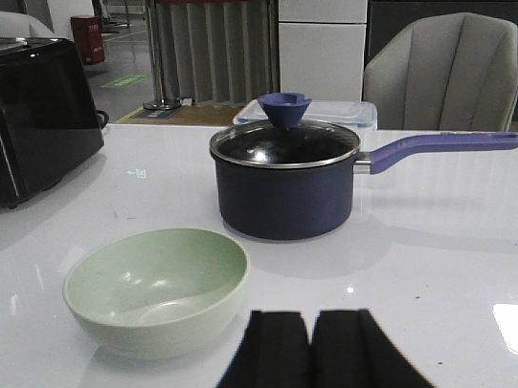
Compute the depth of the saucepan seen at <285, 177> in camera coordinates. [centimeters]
48.2
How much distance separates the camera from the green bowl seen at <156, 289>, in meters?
0.447
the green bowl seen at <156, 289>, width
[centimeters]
12.9
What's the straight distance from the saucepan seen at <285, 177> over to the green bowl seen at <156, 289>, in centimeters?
16.7
